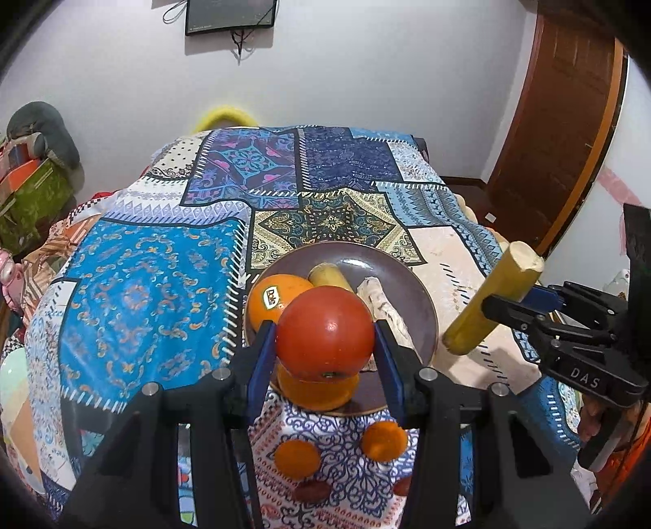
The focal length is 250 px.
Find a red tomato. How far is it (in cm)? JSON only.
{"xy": [324, 333], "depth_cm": 9.6}
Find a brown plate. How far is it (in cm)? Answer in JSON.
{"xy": [358, 261], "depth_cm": 29.0}
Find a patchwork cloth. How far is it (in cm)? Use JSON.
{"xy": [145, 302], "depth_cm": 21.2}
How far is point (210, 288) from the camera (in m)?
0.249
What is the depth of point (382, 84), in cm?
109.3
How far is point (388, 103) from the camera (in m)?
1.193
